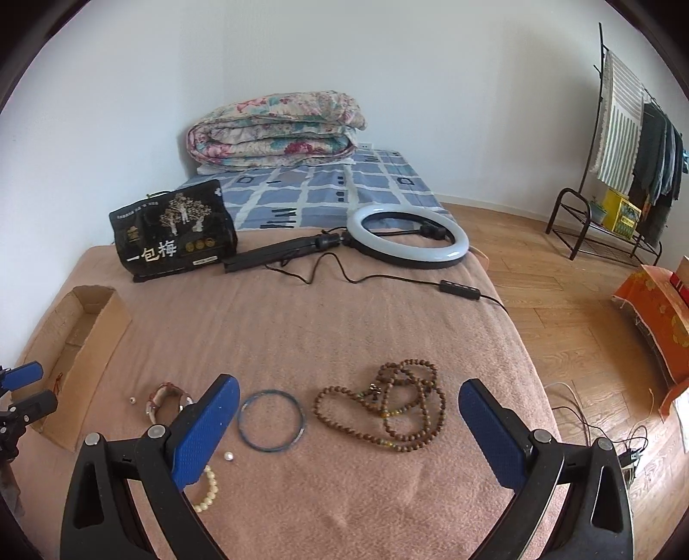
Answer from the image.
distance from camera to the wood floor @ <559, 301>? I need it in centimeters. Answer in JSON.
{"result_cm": 88.3}
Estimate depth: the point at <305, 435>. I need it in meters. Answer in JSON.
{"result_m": 0.233}
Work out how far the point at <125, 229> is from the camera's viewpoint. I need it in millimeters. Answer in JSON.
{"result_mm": 342}
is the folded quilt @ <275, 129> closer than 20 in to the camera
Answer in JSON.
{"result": false}
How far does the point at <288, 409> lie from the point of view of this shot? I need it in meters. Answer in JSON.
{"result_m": 0.254}
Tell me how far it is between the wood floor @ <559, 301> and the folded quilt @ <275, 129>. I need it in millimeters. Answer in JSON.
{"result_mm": 1387}
